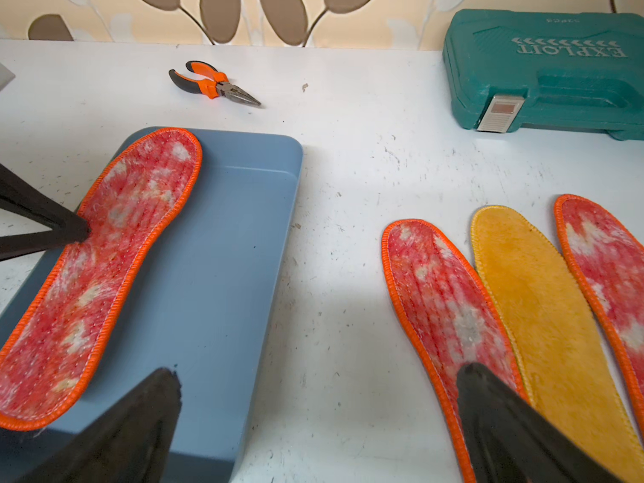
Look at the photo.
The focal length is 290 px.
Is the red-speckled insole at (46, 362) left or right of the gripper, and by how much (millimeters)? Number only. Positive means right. -181
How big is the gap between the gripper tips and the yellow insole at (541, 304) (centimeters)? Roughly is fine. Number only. 22
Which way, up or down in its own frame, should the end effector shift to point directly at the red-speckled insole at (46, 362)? down
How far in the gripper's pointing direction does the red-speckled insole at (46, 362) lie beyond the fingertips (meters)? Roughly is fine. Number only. 0.07
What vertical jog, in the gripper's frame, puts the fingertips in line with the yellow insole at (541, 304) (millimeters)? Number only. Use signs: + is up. -67
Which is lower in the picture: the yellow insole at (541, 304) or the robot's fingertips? the robot's fingertips
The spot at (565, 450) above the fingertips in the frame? no
